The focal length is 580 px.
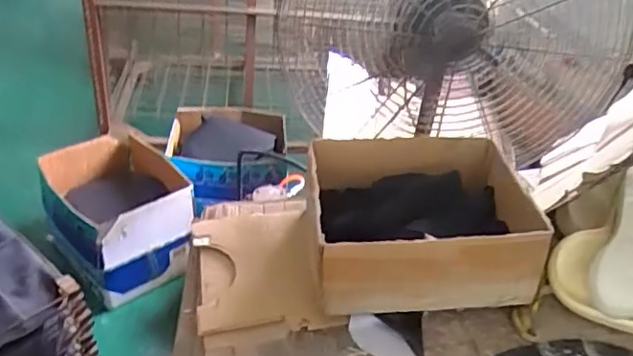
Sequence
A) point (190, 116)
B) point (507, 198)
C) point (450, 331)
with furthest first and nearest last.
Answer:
point (190, 116) > point (507, 198) > point (450, 331)

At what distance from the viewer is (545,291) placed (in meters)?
0.913

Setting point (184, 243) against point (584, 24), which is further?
point (184, 243)

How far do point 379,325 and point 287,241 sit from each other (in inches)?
8.63

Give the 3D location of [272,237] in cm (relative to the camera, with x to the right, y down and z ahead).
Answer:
(-7.6, 10.2, 98.5)

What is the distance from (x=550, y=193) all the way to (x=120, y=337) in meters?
1.379

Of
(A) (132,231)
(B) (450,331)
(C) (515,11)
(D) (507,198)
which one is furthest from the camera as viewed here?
(A) (132,231)

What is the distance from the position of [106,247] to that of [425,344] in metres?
1.187

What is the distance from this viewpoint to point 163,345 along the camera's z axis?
173.8cm

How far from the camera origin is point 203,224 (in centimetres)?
99.5

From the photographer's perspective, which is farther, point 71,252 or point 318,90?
point 71,252

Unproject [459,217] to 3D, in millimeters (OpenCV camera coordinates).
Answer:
(237, 66, 960)

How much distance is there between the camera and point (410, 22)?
1059 millimetres

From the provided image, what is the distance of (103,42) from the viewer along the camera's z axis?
2523 millimetres

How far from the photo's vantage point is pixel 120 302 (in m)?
1.919

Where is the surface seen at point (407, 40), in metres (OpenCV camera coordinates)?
(0.177, -0.265, 1.120)

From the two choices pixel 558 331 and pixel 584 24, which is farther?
pixel 584 24

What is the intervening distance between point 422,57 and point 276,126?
1.148 metres

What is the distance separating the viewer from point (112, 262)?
1729mm

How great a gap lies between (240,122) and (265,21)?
0.442 meters

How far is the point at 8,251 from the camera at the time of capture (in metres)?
1.100

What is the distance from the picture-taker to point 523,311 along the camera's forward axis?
2.828ft

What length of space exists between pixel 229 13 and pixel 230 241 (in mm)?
1648
